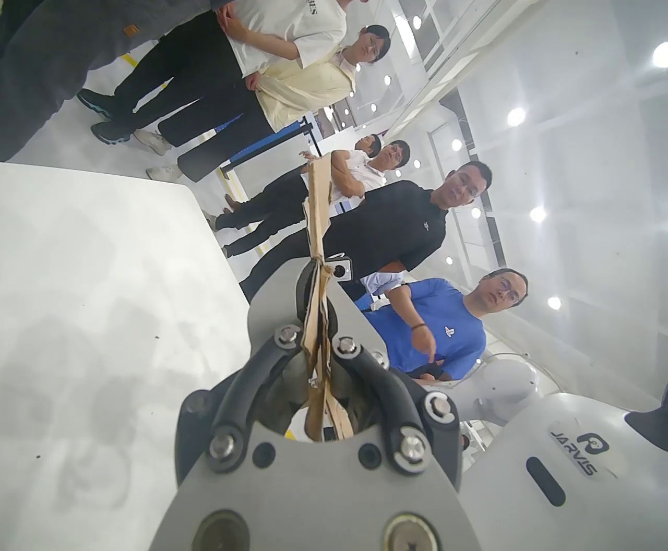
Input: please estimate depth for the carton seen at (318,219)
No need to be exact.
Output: ~14 cm.
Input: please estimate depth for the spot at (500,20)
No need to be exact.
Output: ~229 cm.
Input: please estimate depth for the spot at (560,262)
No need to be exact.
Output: ~321 cm.
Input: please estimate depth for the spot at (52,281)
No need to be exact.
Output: ~25 cm.
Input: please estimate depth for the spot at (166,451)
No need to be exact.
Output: ~31 cm.
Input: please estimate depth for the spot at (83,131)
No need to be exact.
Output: ~113 cm.
